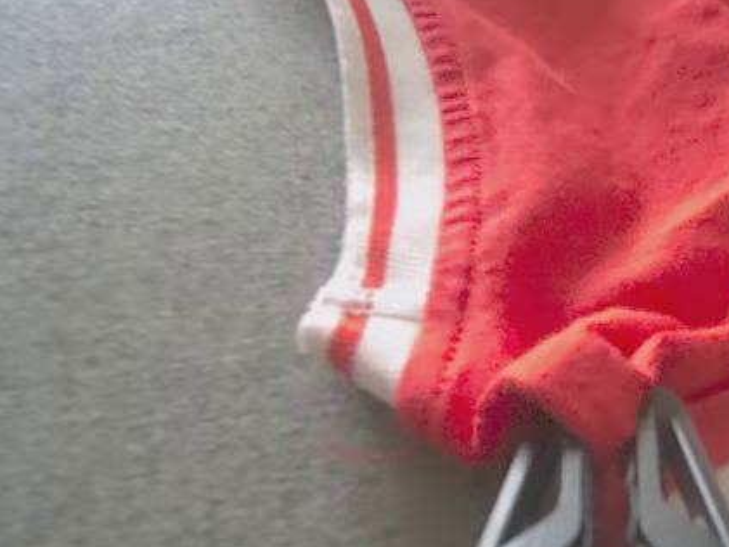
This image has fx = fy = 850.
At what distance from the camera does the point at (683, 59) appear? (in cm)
approximately 17.6 cm
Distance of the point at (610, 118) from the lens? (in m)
approximately 0.170 m
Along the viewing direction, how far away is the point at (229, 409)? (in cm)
approximately 11.7 cm
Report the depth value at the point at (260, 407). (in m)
approximately 0.117 m
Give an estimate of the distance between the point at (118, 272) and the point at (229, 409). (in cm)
approximately 2.7 cm
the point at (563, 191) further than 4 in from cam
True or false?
true
